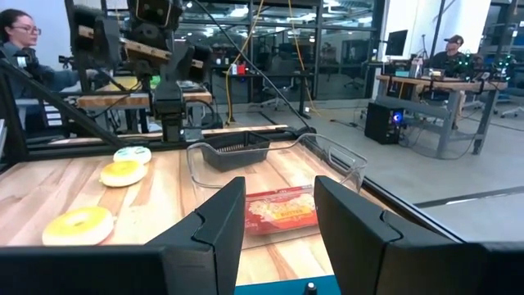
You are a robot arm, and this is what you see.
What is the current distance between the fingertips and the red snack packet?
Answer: around 31.0 centimetres
